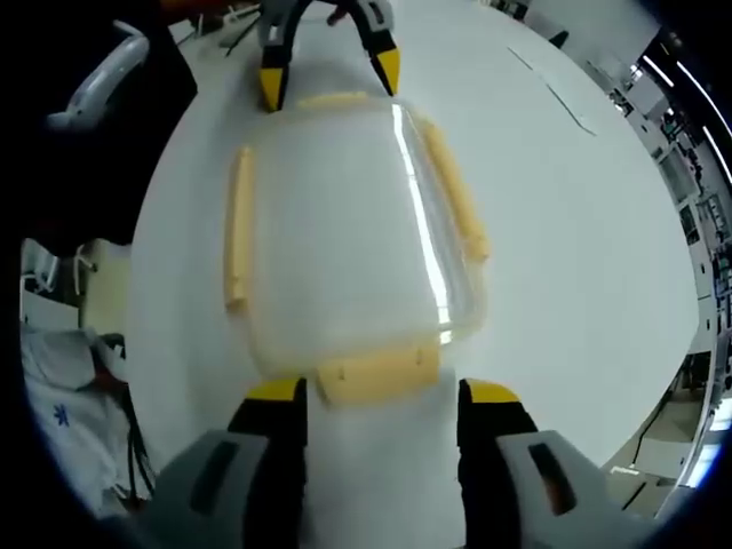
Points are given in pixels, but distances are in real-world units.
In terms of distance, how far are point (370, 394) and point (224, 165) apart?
0.200m

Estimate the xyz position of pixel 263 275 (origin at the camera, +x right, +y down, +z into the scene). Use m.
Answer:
(-0.069, -0.002, 0.133)

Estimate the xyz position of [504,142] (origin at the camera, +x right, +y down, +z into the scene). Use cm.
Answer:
(11.9, -12.8, 17.9)

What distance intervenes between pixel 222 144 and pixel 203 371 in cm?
18.6

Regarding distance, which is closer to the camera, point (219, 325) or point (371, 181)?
point (219, 325)

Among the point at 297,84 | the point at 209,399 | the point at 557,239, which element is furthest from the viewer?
the point at 297,84

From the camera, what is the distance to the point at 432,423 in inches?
4.74

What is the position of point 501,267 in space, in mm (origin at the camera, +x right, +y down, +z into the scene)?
(82, -7, 147)

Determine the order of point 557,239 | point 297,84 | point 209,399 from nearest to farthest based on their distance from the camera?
1. point 209,399
2. point 557,239
3. point 297,84

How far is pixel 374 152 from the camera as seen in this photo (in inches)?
6.28

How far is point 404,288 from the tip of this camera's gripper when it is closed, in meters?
0.050

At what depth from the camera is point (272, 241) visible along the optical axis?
0.452 ft

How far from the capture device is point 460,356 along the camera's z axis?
13.0 centimetres

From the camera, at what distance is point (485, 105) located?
0.193m

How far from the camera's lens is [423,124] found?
172mm

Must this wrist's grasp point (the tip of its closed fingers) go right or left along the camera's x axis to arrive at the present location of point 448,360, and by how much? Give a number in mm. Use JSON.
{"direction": "right", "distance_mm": 29}

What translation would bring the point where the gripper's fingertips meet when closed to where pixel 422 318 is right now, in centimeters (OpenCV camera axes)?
(1.4, -3.2, 0.6)

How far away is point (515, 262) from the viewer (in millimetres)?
148

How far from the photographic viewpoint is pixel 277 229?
0.459 ft

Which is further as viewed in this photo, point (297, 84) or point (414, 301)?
point (297, 84)

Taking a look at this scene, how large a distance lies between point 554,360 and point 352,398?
0.143 m

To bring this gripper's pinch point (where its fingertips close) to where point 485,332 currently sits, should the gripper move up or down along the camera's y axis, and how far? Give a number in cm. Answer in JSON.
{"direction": "up", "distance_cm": 2.2}

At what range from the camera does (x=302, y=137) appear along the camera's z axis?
0.524 ft

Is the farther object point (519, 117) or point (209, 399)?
point (519, 117)

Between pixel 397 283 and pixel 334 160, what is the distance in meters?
0.098

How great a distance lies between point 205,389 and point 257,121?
22.0cm

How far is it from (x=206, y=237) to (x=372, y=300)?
0.125 m
